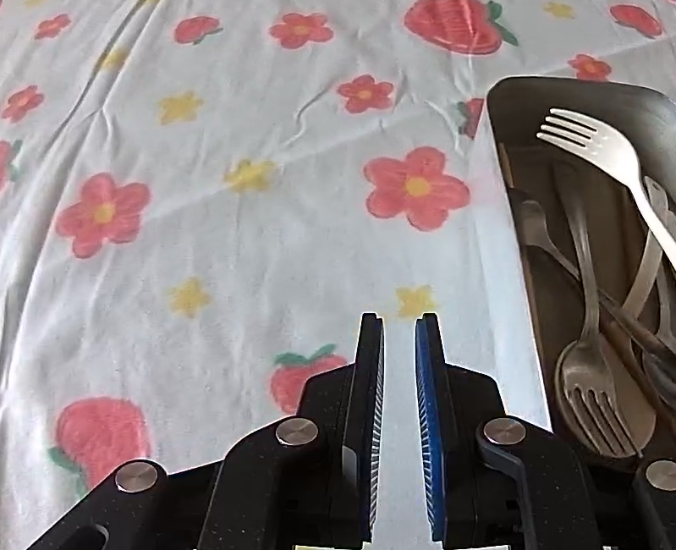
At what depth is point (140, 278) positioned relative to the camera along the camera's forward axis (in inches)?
9.69

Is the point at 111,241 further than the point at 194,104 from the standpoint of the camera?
No

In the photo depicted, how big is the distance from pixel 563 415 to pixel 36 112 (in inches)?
14.08

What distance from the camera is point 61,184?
274mm

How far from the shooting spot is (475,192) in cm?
25.1

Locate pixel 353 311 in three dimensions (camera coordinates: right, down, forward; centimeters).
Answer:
(0.7, 1.7, 23.8)

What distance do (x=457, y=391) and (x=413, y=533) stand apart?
12.9 cm

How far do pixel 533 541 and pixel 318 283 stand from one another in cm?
19.1

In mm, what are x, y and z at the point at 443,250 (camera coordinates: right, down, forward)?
(52, -11, 251)

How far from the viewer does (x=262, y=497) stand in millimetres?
71

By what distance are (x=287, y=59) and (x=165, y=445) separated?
0.244m

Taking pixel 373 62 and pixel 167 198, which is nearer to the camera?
pixel 167 198

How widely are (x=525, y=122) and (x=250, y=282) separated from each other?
167mm

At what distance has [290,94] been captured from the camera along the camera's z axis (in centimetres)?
30.4

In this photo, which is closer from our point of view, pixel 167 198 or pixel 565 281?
pixel 565 281

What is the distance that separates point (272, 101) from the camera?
0.988 ft

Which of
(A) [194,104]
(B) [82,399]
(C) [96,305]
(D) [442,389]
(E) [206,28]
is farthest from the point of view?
(E) [206,28]

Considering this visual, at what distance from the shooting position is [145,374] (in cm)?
22.3

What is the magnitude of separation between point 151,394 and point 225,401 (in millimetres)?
35

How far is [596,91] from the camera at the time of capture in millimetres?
238

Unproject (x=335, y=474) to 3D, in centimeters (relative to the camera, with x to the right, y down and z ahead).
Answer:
(-0.1, 3.2, 7.9)

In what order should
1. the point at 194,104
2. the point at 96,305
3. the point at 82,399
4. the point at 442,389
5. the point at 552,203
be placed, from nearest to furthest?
1. the point at 442,389
2. the point at 82,399
3. the point at 96,305
4. the point at 552,203
5. the point at 194,104

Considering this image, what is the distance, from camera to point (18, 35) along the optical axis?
35.0 cm
